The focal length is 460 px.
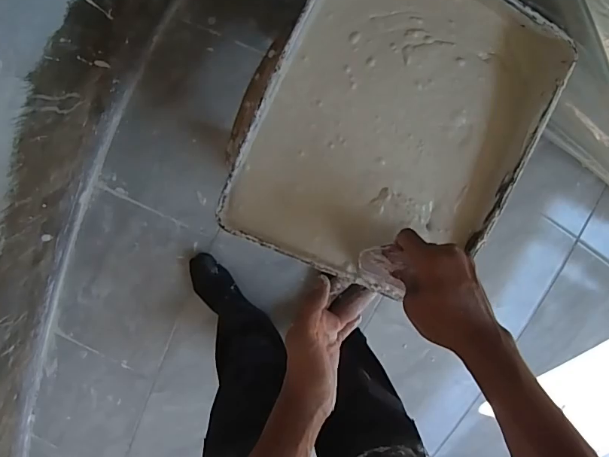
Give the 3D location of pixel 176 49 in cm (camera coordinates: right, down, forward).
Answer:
(-27.3, -38.5, 91.1)

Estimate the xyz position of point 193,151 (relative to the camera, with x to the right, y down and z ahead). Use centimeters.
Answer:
(-23.8, -16.7, 96.4)

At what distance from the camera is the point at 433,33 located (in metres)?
0.455

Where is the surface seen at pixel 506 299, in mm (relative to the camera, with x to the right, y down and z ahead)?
(541, 184, 1148)

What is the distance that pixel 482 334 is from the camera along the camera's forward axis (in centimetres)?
36.7

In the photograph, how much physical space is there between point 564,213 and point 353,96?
844 mm

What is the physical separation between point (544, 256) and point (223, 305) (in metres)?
0.809

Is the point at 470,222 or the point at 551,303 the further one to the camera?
the point at 551,303

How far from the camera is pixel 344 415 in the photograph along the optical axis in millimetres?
756

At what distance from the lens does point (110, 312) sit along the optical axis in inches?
41.03

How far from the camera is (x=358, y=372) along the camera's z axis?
85.1 centimetres

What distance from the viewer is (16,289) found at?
744 mm

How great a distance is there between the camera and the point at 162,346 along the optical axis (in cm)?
106.3

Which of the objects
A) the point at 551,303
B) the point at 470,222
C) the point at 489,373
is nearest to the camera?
the point at 489,373

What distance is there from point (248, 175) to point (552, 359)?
3.554 ft

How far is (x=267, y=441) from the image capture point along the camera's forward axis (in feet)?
1.194

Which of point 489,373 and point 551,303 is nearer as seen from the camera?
point 489,373

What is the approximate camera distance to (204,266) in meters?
0.986

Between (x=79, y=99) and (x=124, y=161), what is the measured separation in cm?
27.7

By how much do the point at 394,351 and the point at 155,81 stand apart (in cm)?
84.2

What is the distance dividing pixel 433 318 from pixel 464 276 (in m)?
0.047

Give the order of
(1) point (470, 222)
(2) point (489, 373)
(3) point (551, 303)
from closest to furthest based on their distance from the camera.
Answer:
(2) point (489, 373), (1) point (470, 222), (3) point (551, 303)
